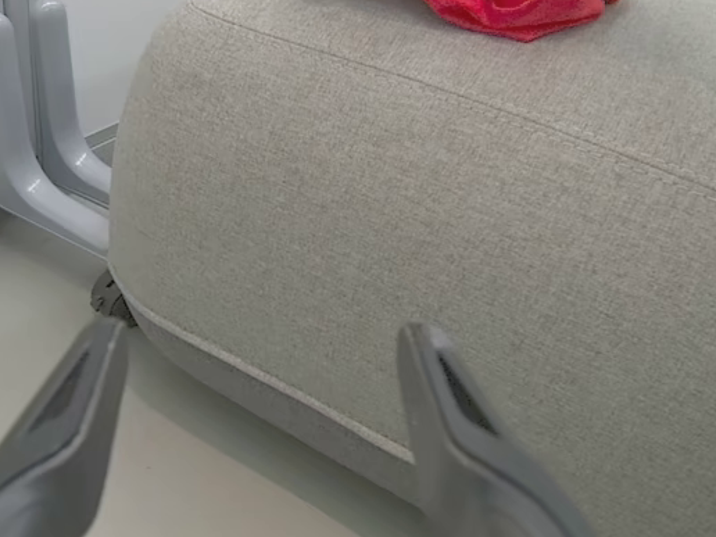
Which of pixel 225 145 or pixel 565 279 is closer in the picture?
pixel 565 279

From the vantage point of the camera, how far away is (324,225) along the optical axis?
0.38 meters

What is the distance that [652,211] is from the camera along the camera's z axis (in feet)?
1.11

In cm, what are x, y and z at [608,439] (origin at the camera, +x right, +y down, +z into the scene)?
(12.8, 8.9, 37.0)

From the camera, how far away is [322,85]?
375 mm

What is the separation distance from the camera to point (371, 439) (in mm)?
441

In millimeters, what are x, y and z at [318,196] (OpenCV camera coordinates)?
(-22, -40, 380)

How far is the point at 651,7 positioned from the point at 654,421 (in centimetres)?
24.5

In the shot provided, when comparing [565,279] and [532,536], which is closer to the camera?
[532,536]

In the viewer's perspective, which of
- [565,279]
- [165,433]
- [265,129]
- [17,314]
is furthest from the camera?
[17,314]

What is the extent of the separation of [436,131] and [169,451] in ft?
1.09

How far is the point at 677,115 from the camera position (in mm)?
354

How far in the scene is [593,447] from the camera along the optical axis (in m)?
0.38

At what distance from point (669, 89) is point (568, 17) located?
0.06 meters

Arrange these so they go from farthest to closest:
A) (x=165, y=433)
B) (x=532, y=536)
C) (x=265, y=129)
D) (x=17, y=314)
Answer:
(x=17, y=314) → (x=165, y=433) → (x=265, y=129) → (x=532, y=536)

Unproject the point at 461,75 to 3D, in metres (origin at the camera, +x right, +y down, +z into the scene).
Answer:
(0.052, -0.099, 0.367)

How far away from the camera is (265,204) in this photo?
1.294ft

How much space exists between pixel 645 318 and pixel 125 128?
0.33 m

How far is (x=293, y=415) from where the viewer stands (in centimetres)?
47.2

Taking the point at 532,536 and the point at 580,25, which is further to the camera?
the point at 580,25

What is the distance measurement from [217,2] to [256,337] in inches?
8.31

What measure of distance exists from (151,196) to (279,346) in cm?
13.0

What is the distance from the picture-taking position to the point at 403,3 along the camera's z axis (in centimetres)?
39.7
